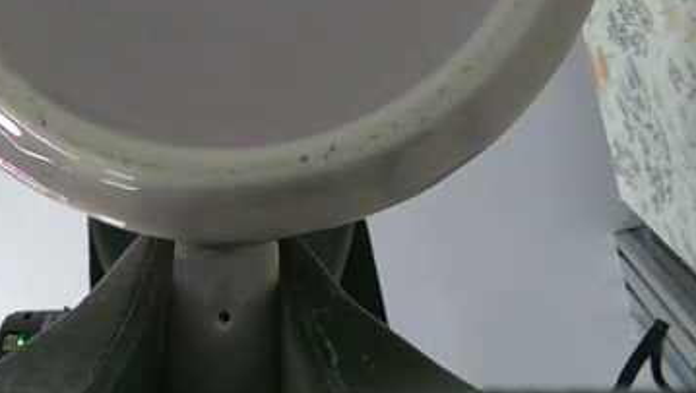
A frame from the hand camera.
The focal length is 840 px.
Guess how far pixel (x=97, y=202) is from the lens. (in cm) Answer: 10.8 cm
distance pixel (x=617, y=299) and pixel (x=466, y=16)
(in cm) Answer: 66.4 cm
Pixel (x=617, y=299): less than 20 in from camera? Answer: nope
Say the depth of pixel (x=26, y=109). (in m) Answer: 0.103 m
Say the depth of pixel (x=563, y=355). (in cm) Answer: 74.8 cm
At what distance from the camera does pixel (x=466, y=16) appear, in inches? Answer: 4.3 in
